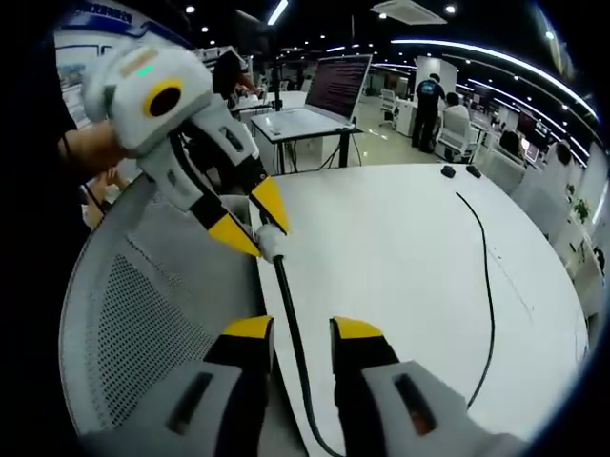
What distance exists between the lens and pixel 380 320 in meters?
0.28

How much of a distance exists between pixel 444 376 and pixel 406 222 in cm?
35.6

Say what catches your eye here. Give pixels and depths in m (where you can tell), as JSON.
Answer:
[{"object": "gland", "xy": [269, 243], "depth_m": 0.145}, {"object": "cable", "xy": [287, 305]}]

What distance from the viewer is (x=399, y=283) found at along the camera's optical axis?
1.067ft

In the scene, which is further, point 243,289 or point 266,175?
point 243,289

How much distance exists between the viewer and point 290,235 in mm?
411

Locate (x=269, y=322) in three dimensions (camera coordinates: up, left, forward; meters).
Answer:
(-0.049, 0.019, 0.099)

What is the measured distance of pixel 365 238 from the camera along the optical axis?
1.329ft

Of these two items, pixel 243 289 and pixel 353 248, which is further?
pixel 353 248

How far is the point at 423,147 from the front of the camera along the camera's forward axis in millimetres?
2915

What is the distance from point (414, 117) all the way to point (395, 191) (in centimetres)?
395.1

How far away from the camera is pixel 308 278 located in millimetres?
337

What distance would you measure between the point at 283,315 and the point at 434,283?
0.928ft

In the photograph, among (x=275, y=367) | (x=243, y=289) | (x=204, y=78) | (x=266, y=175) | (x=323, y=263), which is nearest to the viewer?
(x=204, y=78)

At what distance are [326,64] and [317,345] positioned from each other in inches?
33.99

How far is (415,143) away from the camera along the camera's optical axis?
10.140 ft

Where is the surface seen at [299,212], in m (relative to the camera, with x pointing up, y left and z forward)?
(0.042, 0.013, 0.465)

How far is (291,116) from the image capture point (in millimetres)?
626
